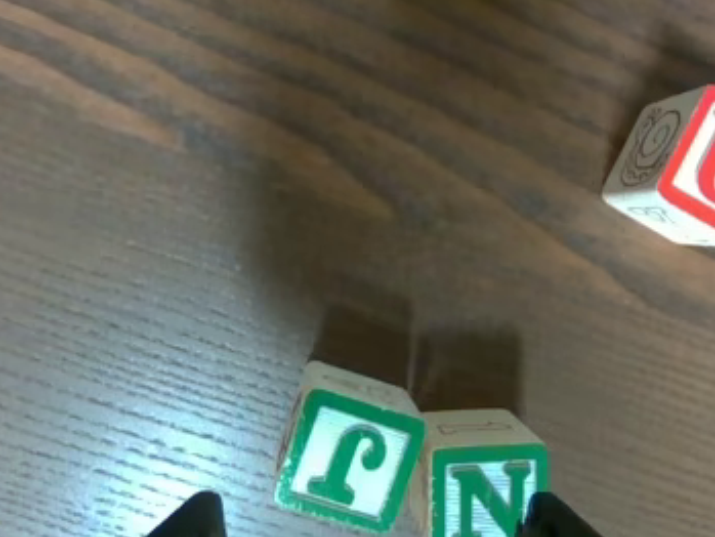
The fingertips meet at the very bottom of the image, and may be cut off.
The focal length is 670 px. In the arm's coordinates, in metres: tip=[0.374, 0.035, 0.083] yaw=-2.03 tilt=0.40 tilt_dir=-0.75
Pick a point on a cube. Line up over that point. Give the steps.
Cube: pixel (351, 447)
Going straight down, the gripper lands at: (330, 421)
Offset right in the image ≈ 0.004 m
Offset up in the image ≈ -0.007 m
Image right, in the arm's axes = (cos(yaw), sin(yaw)) = (cos(-2.03), sin(-2.03)) = (-0.443, -0.896)
Image up, in the arm's axes = (-sin(yaw), cos(yaw)) = (0.896, -0.443)
Move = offset right · image right + offset up · image up = 0.004 · (-0.443, -0.896) + (-0.007) · (0.896, -0.443) = (-0.008, 0.000) m
Goal = tip + move = (0.374, 0.035) + (-0.008, 0.000) = (0.366, 0.035) m
Distance to move = √((-0.008)² + 0.000²) = 0.008 m
Lined up before moving (within 0.02 m)? 0.008 < 0.02, so yes
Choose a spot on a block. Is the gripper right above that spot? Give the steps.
Block: pixel (711, 154)
Going straight down, the gripper lands at: (330, 421)
Offset right in the image ≈ 0.092 m
Offset up in the image ≈ 0.063 m
Image right, in the arm's axes = (cos(yaw), sin(yaw)) = (cos(-2.03), sin(-2.03)) = (-0.443, -0.896)
Image up, in the arm's axes = (-sin(yaw), cos(yaw)) = (0.896, -0.443)
Move = offset right · image right + offset up · image up = 0.092 · (-0.443, -0.896) + 0.063 · (0.896, -0.443) = (0.016, -0.110) m
Goal = tip + move = (0.374, 0.035) + (0.016, -0.110) = (0.390, -0.075) m
Distance to move = √(0.016² + (-0.110)²) = 0.111 m
Lined up (within 0.02 m)? 0.111 ≥ 0.02, so no
